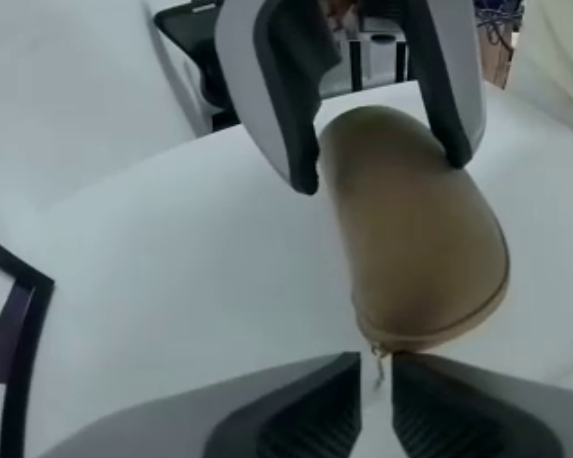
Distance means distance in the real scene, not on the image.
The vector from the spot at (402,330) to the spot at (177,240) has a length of 6.7 inches.
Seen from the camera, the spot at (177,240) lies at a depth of 8.0 inches.
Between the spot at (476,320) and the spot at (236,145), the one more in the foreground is the spot at (476,320).
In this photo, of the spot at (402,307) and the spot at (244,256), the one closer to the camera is the spot at (402,307).
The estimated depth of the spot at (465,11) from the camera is 2.7 inches.
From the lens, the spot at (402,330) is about 3.2 inches away.
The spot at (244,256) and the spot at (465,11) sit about 6.7 inches from each other.
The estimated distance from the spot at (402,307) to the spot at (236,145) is 9.3 inches.
